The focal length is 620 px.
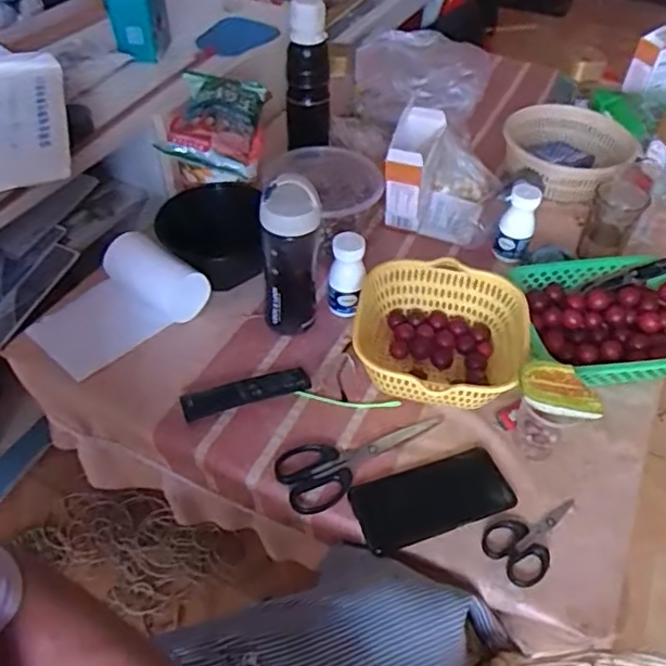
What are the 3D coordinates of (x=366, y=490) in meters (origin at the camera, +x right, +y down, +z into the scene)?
(0.034, 0.162, 0.634)

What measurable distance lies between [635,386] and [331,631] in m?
0.477

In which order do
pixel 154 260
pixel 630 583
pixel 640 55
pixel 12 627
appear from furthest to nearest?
1. pixel 640 55
2. pixel 630 583
3. pixel 154 260
4. pixel 12 627

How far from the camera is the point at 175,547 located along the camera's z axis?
1.016 meters

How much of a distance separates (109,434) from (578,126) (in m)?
0.902

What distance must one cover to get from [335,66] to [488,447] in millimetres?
706

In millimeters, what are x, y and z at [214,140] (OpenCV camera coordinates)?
(-154, -250, 805)

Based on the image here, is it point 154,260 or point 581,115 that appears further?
point 581,115

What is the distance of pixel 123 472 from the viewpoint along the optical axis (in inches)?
32.14

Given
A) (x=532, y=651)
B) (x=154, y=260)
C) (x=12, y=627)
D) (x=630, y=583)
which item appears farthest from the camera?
(x=630, y=583)

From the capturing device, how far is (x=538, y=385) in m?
0.618

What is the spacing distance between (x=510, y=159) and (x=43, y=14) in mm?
846

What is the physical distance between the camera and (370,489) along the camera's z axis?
63.7 centimetres

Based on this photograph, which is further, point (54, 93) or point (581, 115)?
point (581, 115)

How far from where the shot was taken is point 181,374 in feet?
2.451

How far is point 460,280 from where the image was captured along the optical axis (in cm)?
78.2

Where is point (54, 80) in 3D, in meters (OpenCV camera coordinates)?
(-0.387, -0.351, 0.862)

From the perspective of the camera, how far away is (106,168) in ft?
3.412

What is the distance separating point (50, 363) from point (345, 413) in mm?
361

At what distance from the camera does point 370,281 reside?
0.768m

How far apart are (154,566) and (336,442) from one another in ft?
1.638

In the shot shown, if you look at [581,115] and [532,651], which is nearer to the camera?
[532,651]

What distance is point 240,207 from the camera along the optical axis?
834 millimetres
